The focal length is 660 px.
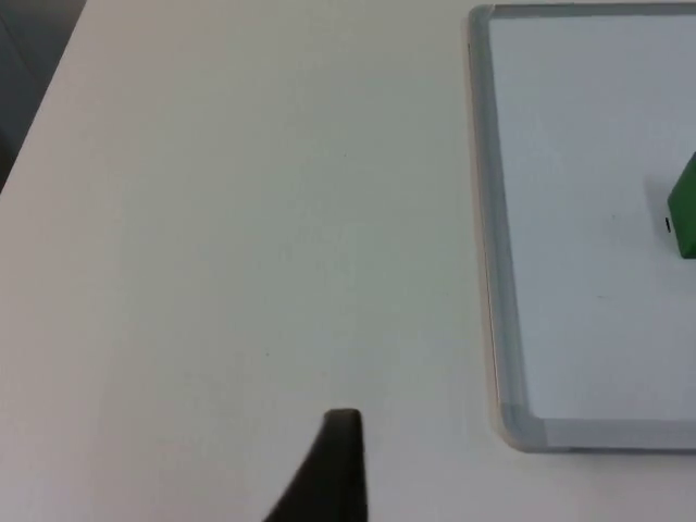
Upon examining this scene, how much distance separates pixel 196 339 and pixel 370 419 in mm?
122

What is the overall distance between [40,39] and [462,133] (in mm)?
574

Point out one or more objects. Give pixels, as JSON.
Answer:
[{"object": "green cube", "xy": [685, 208]}]

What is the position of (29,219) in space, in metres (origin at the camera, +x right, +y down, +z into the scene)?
(-0.230, -0.038, 0.479)

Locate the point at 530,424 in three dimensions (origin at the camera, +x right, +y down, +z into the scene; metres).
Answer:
(0.103, 0.088, 0.387)

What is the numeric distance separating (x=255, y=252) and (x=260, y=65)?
0.193 metres

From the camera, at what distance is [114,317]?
0.433 meters

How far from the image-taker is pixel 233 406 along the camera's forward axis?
39.7cm

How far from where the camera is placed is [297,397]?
0.400m

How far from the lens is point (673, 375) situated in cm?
40.2

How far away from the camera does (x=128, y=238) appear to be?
1.536ft

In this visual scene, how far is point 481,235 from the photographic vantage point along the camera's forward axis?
464mm

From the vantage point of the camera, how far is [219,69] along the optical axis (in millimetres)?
565

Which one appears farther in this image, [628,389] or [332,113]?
[332,113]

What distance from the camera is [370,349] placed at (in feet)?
1.371

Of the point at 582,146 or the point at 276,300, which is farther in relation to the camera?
the point at 582,146

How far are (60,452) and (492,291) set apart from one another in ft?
0.912

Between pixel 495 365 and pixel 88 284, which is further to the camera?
pixel 88 284
